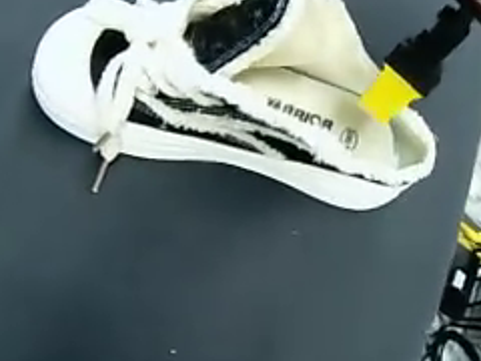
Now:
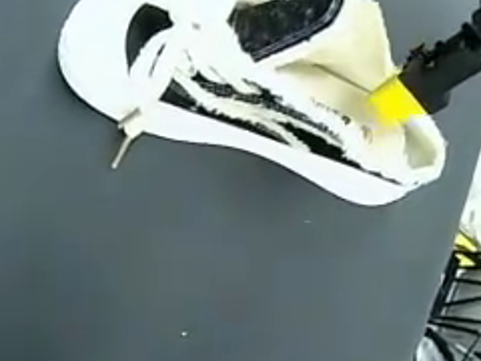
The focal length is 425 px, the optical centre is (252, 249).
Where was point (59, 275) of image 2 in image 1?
[47, 299]
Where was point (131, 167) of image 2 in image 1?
[111, 189]
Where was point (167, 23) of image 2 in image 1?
[124, 44]
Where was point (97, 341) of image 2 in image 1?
out of view
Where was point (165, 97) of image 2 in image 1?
[132, 117]
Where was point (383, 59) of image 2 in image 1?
[357, 54]
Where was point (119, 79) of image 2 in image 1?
[88, 103]
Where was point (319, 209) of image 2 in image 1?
[308, 217]
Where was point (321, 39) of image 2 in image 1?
[273, 40]
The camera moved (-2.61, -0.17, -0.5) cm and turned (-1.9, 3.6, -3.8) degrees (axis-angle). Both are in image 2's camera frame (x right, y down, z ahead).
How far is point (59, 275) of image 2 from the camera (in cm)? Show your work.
Same point in image 1: (47, 299)
Lens distortion: too large to triangulate
Depth ≈ 23.2 cm
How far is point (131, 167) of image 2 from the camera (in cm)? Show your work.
Same point in image 1: (111, 189)
Lens distortion: too large to triangulate
Depth ≈ 25.0 cm
